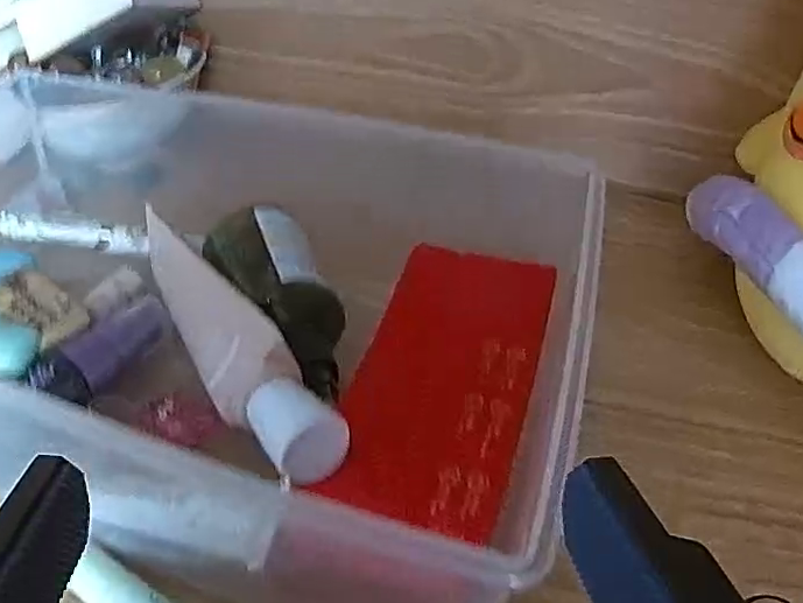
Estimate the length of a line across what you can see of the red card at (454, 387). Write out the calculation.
Real span: about 5.3 cm
Edge pixels: (362, 358), (527, 410)
Apparent span = sqrt((527 - 362)^2 + (410 - 358)^2) = 173 px
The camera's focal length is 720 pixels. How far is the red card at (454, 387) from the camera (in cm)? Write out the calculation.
Distance from the camera = focal length * real span / apparent span = 720 * 5.3 / 173 = 22.1 cm
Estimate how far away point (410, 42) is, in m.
0.357
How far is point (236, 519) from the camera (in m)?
0.151
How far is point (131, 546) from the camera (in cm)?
19.3
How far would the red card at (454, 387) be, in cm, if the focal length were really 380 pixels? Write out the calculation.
Distance from the camera = focal length * real span / apparent span = 380 * 5.3 / 173 = 11.6 cm
